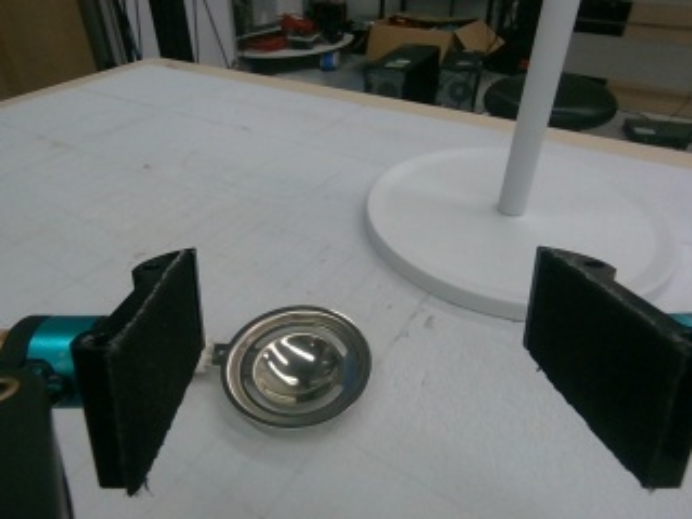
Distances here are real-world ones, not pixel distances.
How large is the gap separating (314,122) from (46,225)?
0.28 m

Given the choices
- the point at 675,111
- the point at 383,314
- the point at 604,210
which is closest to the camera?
the point at 383,314

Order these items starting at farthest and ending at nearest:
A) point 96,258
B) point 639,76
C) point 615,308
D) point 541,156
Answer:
point 639,76, point 541,156, point 96,258, point 615,308

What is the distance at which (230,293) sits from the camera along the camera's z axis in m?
0.29

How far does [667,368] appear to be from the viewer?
68 mm

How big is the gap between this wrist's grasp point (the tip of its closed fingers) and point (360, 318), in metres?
0.16

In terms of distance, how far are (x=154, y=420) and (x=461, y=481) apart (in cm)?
15.7

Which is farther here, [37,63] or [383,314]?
[37,63]

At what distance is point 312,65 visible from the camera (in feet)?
10.24

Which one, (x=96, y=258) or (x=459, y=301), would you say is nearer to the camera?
(x=459, y=301)

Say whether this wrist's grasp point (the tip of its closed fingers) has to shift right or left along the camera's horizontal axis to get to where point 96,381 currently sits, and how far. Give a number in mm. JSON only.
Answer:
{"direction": "left", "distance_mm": 36}

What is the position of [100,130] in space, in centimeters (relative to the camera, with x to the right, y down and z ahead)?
(-27.1, -14.2, 50.1)

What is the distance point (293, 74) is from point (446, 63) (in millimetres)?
1371

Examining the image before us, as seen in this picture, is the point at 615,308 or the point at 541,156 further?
the point at 541,156

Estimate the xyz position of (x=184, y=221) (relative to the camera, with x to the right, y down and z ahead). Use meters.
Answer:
(-0.122, -0.029, 0.350)

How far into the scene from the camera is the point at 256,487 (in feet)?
0.62

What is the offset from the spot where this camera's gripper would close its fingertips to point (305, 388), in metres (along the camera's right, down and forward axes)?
(-0.021, 0.055, 0.110)

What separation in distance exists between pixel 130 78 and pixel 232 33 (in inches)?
94.76

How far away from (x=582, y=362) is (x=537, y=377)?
16.4 cm

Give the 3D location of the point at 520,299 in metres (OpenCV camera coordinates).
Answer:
(0.096, 0.022, 0.267)

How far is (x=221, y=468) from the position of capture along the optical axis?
19.7 centimetres

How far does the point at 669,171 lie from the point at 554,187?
0.12 m

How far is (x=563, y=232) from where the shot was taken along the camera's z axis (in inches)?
12.70

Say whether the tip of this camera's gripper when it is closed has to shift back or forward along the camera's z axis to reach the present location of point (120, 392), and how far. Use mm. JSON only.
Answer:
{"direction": "back", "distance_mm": 48}

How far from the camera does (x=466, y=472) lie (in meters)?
0.20

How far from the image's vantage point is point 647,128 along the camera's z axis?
199.1 cm

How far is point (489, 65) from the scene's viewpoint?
262.8 cm
